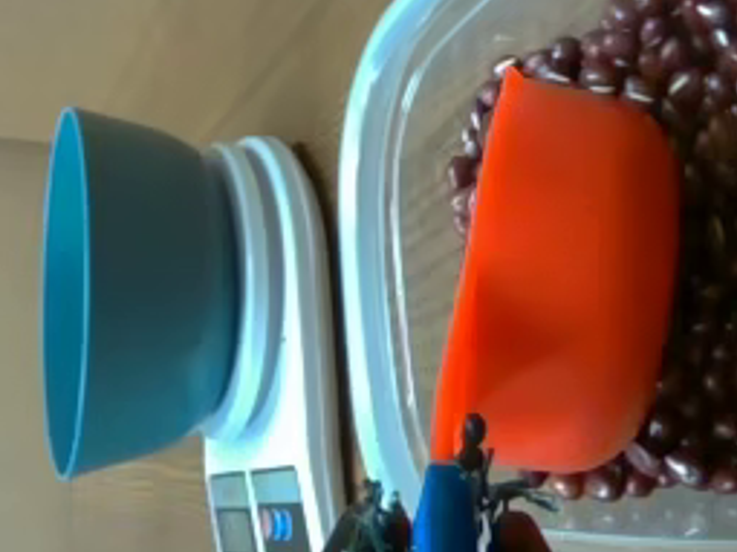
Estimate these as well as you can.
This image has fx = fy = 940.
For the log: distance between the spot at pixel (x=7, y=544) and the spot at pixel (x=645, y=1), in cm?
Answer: approx 115.1 centimetres
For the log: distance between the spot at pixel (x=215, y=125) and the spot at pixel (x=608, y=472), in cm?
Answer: approx 47.5 centimetres
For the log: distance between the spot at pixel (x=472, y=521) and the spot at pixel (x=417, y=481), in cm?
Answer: approx 11.1 centimetres
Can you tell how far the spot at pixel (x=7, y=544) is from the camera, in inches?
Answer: 45.4 inches from the camera.
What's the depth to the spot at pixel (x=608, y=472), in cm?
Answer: 17.7 centimetres or so.
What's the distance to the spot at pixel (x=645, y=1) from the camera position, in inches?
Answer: The depth is 6.3 inches.
